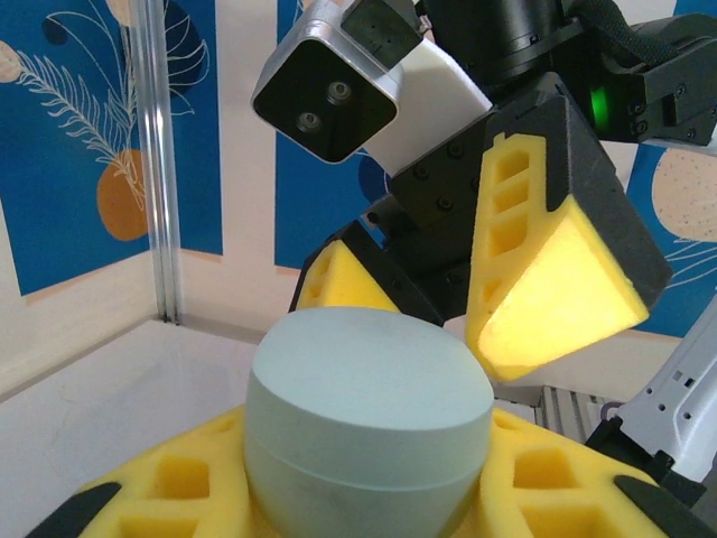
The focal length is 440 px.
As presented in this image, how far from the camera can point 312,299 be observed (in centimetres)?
16.6

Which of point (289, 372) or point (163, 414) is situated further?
point (163, 414)

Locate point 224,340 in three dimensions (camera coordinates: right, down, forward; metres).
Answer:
(-0.242, 0.129, 0.791)

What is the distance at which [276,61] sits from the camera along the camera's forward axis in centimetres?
14.6

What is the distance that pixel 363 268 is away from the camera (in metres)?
0.17

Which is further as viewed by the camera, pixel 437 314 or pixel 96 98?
pixel 96 98

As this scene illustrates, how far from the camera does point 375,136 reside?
0.565ft

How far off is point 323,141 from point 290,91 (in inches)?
0.88

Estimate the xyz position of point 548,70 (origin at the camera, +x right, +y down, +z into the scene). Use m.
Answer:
(0.087, -0.091, 0.200)

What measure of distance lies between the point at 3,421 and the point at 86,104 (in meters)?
0.46

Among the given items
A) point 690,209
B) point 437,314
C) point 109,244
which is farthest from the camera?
point 109,244

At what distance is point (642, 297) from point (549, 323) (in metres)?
0.02

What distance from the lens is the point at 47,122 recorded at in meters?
0.62

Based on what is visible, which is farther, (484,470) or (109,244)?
(109,244)

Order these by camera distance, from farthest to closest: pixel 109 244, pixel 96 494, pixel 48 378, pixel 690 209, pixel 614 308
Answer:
pixel 109 244
pixel 48 378
pixel 690 209
pixel 614 308
pixel 96 494

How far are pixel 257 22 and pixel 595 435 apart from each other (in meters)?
0.72

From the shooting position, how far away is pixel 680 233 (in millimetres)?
595

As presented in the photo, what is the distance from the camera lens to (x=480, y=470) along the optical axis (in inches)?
2.44

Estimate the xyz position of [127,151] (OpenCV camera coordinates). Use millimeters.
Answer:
(-404, -203, 761)

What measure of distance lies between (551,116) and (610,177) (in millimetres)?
21

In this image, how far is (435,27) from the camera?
7.93 inches

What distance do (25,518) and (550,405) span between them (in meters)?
0.67

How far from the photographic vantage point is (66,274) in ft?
2.24
